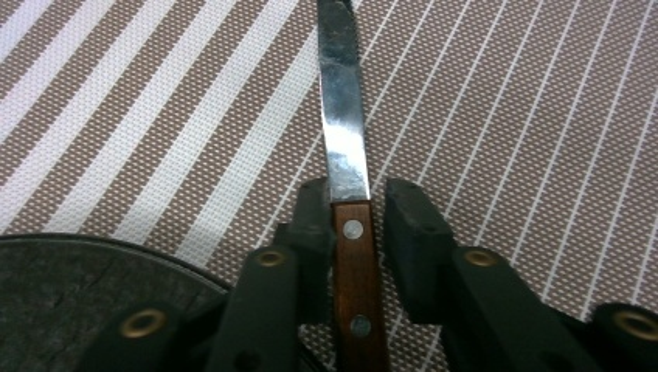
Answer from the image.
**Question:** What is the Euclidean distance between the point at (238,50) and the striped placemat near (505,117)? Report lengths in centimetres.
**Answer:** approx. 10.2cm

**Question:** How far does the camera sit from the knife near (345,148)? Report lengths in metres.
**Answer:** approx. 0.098m

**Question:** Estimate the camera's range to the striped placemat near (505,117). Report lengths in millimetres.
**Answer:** approx. 120mm

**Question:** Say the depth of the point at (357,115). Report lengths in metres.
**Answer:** approx. 0.109m

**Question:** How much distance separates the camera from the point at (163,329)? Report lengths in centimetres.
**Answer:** approx. 5.3cm

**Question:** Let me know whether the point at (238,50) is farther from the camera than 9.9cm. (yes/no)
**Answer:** yes

